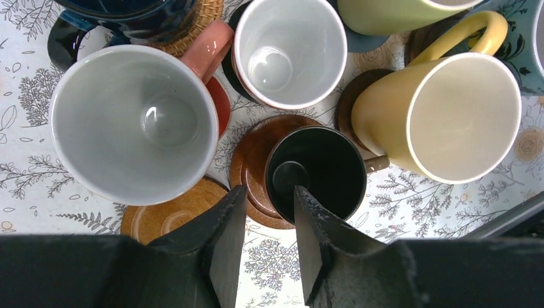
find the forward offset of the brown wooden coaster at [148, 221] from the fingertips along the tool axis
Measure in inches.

About 1.2 inches.

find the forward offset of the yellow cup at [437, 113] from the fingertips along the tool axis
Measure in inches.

About 3.6 inches.

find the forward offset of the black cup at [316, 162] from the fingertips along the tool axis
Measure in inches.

About 2.6 inches.

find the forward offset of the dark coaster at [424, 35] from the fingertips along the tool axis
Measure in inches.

About 6.9 inches.

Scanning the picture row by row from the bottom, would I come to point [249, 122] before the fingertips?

No.

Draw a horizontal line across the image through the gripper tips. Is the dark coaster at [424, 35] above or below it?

Above.

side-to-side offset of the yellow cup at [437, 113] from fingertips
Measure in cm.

Right by 13.8 centimetres.

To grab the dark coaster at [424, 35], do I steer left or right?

Right.

